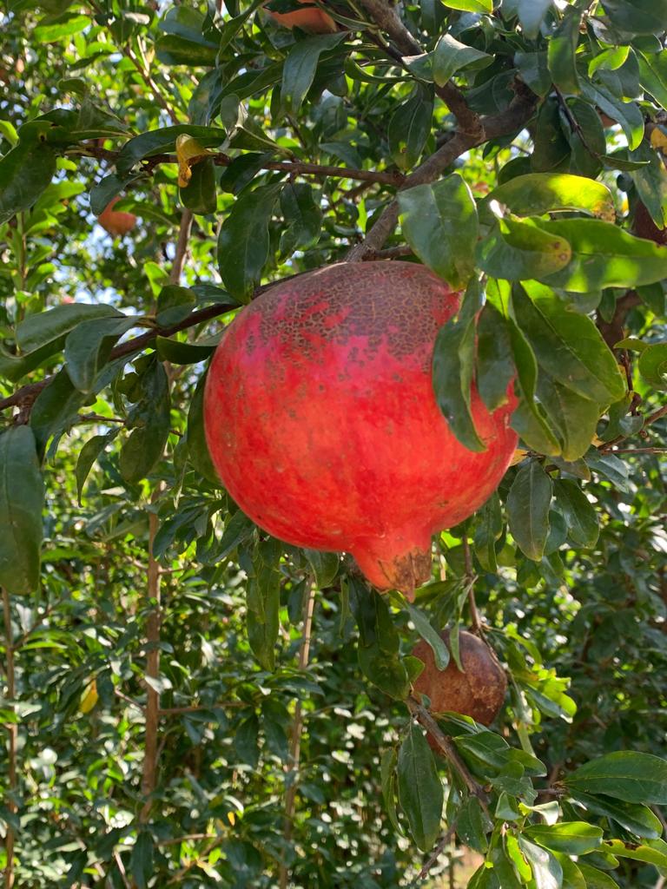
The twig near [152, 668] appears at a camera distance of 96.2 cm.
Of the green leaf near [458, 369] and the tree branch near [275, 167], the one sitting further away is the tree branch.
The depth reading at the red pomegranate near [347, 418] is 43.1 cm.
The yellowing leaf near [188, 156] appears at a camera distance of 51.4 cm.
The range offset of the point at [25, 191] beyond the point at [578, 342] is 9.2 cm.
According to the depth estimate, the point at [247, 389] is 45.1 cm from the camera.
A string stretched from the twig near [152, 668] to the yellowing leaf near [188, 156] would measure 53.4 cm.
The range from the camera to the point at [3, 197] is 51.7 cm.
